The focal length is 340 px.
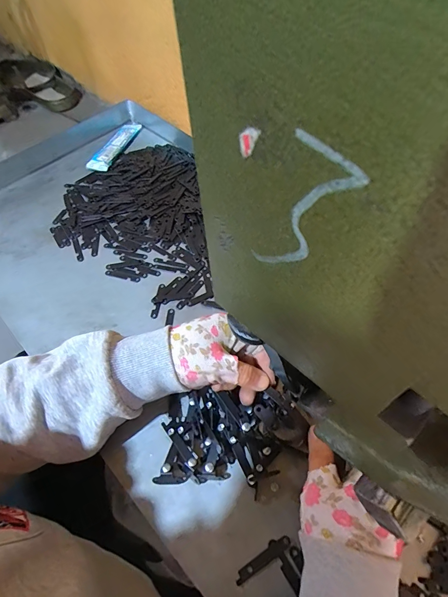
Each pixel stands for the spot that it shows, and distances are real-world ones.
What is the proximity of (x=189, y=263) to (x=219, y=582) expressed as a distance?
34.2cm

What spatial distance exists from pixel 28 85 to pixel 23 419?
2455 mm

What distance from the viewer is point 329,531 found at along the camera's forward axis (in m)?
0.23

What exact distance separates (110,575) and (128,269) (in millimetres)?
330

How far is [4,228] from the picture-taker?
529 mm

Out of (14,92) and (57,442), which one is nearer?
(57,442)

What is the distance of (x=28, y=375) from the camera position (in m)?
0.30

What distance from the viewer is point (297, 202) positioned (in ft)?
0.25

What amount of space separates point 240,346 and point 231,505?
144 mm

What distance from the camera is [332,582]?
214 millimetres

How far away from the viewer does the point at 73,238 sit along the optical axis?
1.676ft

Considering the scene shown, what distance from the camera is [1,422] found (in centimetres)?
29.5

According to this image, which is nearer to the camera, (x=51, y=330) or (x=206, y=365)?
(x=206, y=365)

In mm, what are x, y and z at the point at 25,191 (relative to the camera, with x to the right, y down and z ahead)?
(-348, -187, 590)

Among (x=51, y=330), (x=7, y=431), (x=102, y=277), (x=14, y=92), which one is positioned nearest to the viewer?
(x=7, y=431)

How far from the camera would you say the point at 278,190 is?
7.9 cm

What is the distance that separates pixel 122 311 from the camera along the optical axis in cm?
42.9

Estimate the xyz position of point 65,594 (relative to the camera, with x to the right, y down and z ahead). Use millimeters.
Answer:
(-110, 205, 234)

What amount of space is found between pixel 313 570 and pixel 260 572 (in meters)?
0.08

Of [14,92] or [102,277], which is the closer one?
[102,277]

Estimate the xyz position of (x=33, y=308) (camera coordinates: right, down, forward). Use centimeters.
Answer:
(-25.1, 1.3, 44.4)

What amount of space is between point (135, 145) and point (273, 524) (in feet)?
2.07

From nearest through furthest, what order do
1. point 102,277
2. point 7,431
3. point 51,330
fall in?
point 7,431 → point 51,330 → point 102,277
